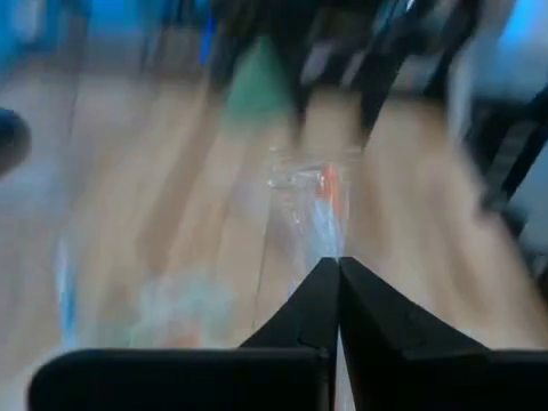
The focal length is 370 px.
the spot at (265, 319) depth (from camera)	0.316 m
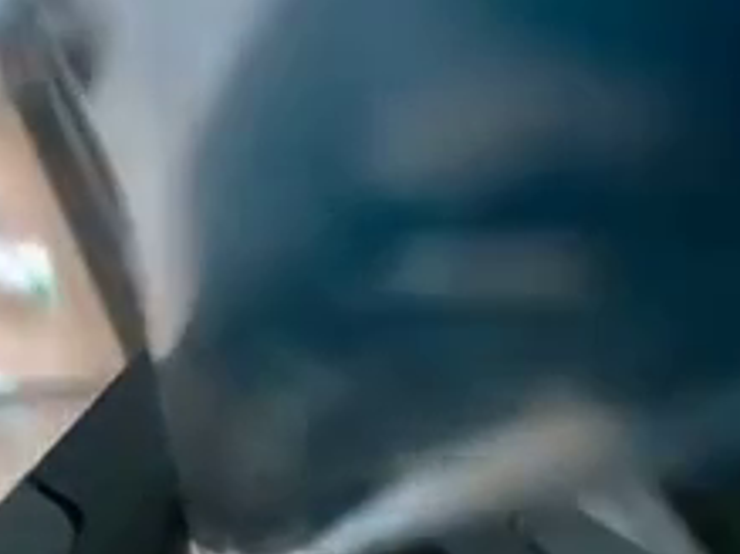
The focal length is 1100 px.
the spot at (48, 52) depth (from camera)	0.469 m
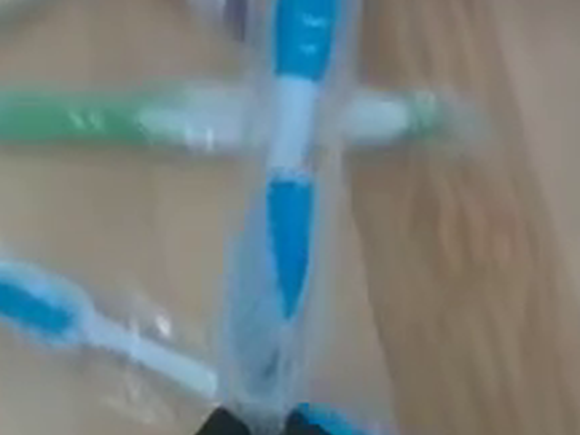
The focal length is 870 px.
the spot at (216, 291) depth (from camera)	0.191 m
